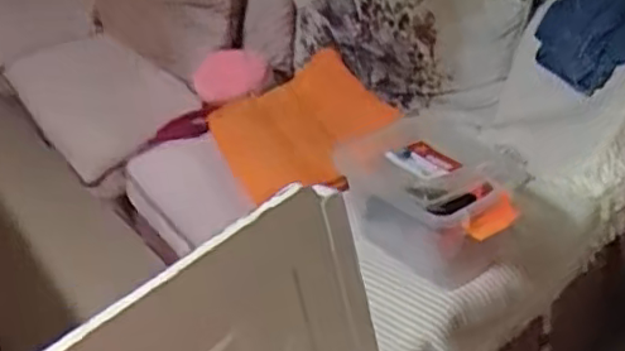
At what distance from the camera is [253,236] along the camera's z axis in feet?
2.230

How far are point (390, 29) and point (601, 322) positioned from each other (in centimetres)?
79.8

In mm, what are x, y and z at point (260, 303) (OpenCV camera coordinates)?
(-51, 126, 713)

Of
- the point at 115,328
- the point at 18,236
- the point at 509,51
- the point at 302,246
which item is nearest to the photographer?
the point at 115,328

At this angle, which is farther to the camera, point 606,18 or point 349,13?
point 349,13

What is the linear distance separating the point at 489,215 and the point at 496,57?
1.815 feet

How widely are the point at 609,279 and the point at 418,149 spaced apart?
0.568 metres

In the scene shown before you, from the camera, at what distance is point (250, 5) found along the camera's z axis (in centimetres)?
194.4

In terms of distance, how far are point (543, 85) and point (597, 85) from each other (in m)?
0.126

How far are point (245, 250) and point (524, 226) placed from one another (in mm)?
697

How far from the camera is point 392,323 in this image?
1.125 meters

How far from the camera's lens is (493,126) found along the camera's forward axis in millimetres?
1522

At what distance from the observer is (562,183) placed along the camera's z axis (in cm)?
130.4

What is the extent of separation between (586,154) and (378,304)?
1.695 feet

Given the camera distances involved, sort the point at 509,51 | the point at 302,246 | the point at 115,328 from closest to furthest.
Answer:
1. the point at 115,328
2. the point at 302,246
3. the point at 509,51

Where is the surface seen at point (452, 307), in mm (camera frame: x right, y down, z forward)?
(219, 205, 1114)

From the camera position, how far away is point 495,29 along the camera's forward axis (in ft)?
4.776

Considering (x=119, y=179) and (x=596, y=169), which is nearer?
(x=596, y=169)

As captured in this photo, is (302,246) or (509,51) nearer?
(302,246)

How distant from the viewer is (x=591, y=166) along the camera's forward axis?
1.299m

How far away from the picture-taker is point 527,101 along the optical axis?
4.809 feet

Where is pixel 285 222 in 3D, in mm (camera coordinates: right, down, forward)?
(-26, 46, 708)

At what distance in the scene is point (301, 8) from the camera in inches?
72.38
